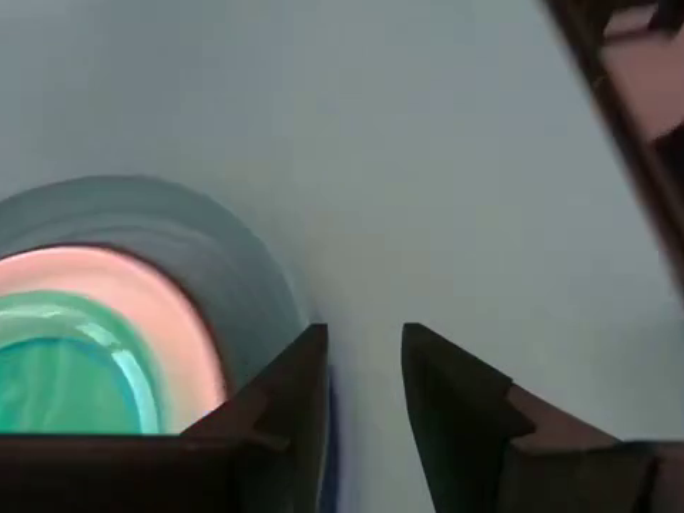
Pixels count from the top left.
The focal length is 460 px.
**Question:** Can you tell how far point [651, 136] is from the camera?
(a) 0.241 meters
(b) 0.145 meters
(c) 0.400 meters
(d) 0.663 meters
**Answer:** (a)

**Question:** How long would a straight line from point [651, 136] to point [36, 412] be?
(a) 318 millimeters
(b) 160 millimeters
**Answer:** (a)

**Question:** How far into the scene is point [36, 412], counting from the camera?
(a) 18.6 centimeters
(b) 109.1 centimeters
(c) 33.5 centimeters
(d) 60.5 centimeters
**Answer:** (a)

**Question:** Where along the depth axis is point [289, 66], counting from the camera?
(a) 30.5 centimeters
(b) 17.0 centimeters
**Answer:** (a)

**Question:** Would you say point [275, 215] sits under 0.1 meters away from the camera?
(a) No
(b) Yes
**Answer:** (a)

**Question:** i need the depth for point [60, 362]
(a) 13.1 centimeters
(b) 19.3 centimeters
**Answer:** (b)

